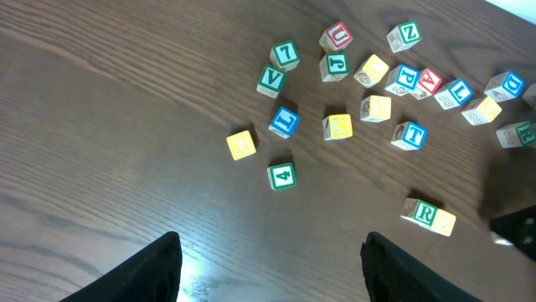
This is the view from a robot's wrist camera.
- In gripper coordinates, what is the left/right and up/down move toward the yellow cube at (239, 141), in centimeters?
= left: 3.9, then down: 6.9
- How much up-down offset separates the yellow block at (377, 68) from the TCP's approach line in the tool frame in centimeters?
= up: 1.0
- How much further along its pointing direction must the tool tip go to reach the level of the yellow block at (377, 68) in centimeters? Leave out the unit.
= 31.7
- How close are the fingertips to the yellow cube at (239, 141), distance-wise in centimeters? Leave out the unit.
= 25.7
